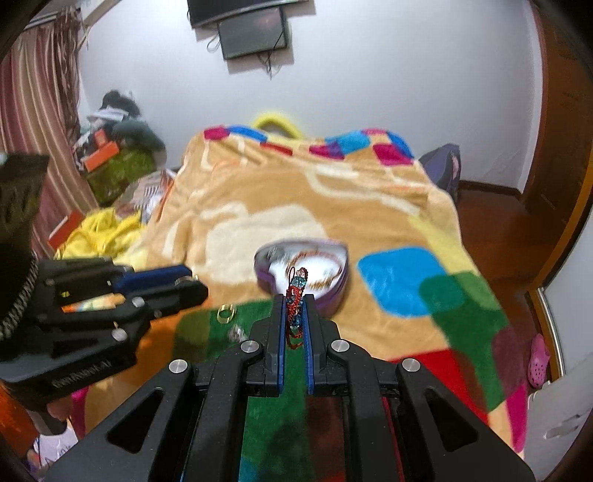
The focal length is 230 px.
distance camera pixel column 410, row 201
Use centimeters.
42 centimeters.
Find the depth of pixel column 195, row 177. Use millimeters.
601 millimeters.
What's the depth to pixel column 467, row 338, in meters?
0.16 meters.
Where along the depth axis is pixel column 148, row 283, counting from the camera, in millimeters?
133 millimeters.
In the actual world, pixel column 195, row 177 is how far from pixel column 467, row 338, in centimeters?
69 centimeters.
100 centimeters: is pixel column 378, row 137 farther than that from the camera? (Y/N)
N.
